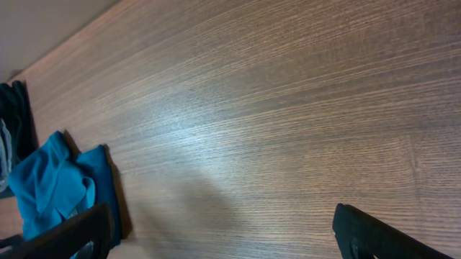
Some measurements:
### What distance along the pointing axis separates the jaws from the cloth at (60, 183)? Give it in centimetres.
Roughly 25.7 cm.

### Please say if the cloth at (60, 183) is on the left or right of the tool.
Left.

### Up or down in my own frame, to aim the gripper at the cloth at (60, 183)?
Down.

